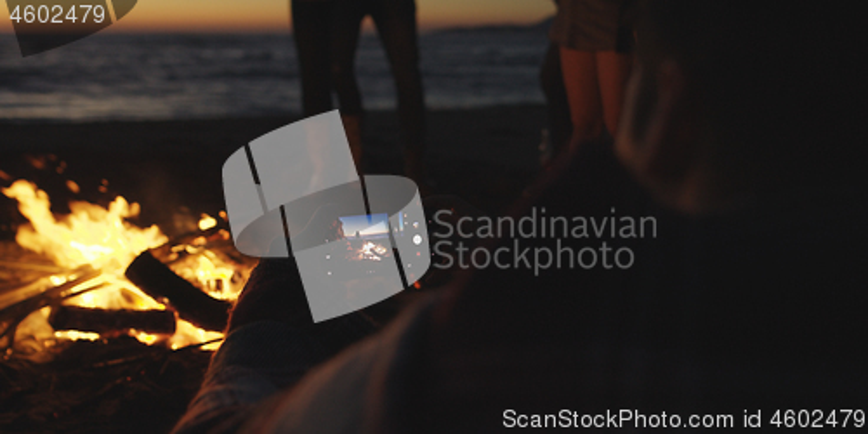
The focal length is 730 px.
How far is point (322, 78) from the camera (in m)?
3.19
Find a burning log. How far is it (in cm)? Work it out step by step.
Pixel: (111, 320)
Endpoints: (49, 316), (174, 322)
Span in pixels = sqrt((174 - 49)**2 + (322 - 316)**2) = 125 px
Actual span ~ 38.0 cm
Depth = focal length * actual span / span in pixels = 730 * 38.0 / 125 = 221.9 cm
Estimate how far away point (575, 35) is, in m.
2.81
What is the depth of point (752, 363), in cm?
92.7
